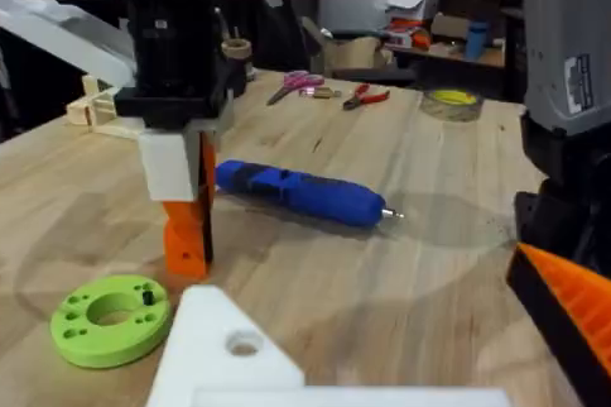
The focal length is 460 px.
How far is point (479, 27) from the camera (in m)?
1.748
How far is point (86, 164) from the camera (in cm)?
61.2
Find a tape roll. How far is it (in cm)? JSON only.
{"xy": [453, 105], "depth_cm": 79.1}
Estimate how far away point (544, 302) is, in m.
0.174
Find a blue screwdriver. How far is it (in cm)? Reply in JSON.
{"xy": [336, 200], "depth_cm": 48.7}
